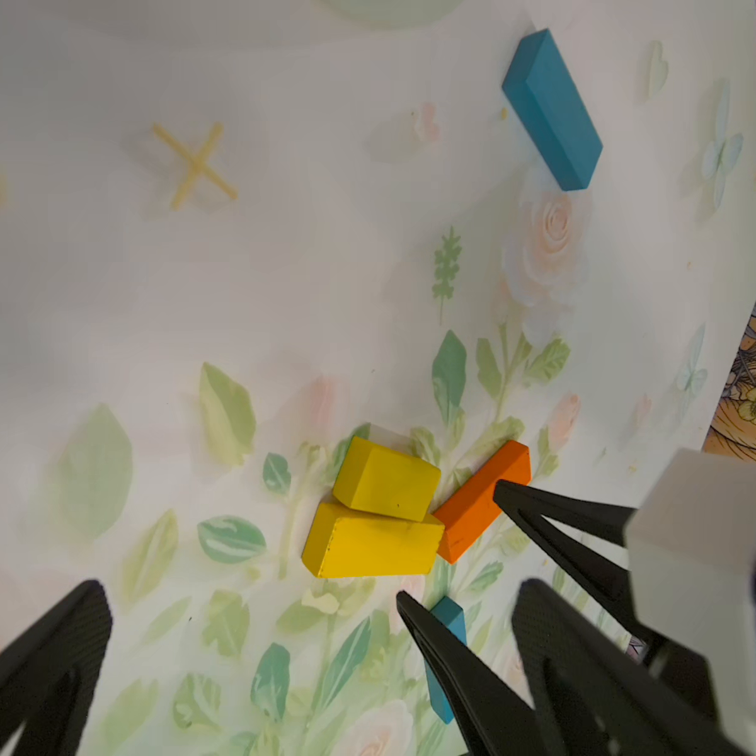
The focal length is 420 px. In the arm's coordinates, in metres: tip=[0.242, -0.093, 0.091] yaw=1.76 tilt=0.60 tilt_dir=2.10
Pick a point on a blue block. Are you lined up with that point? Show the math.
Blue block: pixel (538, 85)
Going straight down, the gripper lands at: (197, 449)
Offset right in the image ≈ 0.193 m
Offset up in the image ≈ 0.145 m
Image right, in the arm's axes = (cos(yaw), sin(yaw)) = (cos(1.76), sin(1.76)) = (-0.188, 0.982)
Image up, in the arm's axes = (-sin(yaw), cos(yaw)) = (-0.982, -0.188)
Move = offset right × image right + offset up × image up = 0.193 × (-0.188, 0.982) + 0.145 × (-0.982, -0.188) = (-0.179, 0.162) m
New position = tip + move = (0.242, -0.093) + (-0.179, 0.162) = (0.063, 0.069) m
Length of the move = √((-0.179)² + 0.162²) = 0.241 m
Lined up (within 0.02 m)? 0.241 ≥ 0.02, so no
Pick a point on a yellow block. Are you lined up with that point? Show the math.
Yellow block: pixel (357, 544)
Going straight down, the gripper lands at: (197, 449)
Offset right in the image ≈ 0.071 m
Offset up in the image ≈ -0.062 m
Image right, in the arm's axes = (cos(yaw), sin(yaw)) = (cos(1.76), sin(1.76)) = (-0.188, 0.982)
Image up, in the arm's axes = (-sin(yaw), cos(yaw)) = (-0.982, -0.188)
Move = offset right × image right + offset up × image up = 0.071 × (-0.188, 0.982) + (-0.062) × (-0.982, -0.188) = (0.048, 0.081) m
New position = tip + move = (0.242, -0.093) + (0.048, 0.081) = (0.290, -0.012) m
Length of the move = √(0.048² + 0.081²) = 0.094 m
Lined up (within 0.02 m)? 0.094 ≥ 0.02, so no
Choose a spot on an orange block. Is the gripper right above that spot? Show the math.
Orange block: pixel (470, 510)
Going straight down, the gripper lands at: (197, 449)
Offset right in the image ≈ 0.160 m
Offset up in the image ≈ -0.078 m
Image right, in the arm's axes = (cos(yaw), sin(yaw)) = (cos(1.76), sin(1.76)) = (-0.188, 0.982)
Image up, in the arm's axes = (-sin(yaw), cos(yaw)) = (-0.982, -0.188)
Move = offset right × image right + offset up × image up = 0.160 × (-0.188, 0.982) + (-0.078) × (-0.982, -0.188) = (0.047, 0.172) m
New position = tip + move = (0.242, -0.093) + (0.047, 0.172) = (0.289, 0.079) m
Length of the move = √(0.047² + 0.172²) = 0.178 m
Lined up (within 0.02 m)? 0.178 ≥ 0.02, so no
